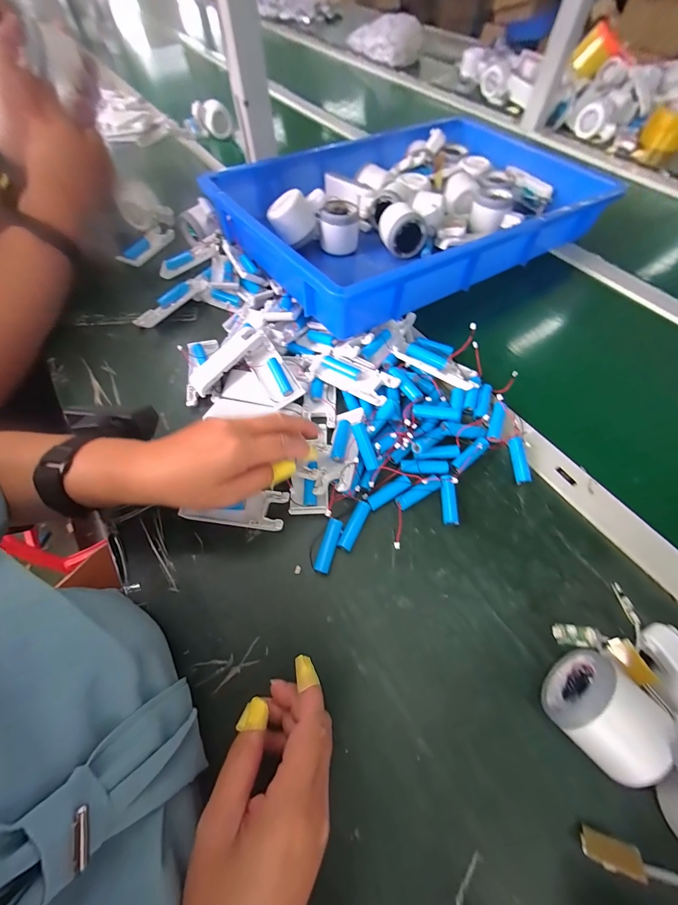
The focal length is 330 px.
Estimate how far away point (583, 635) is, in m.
0.271
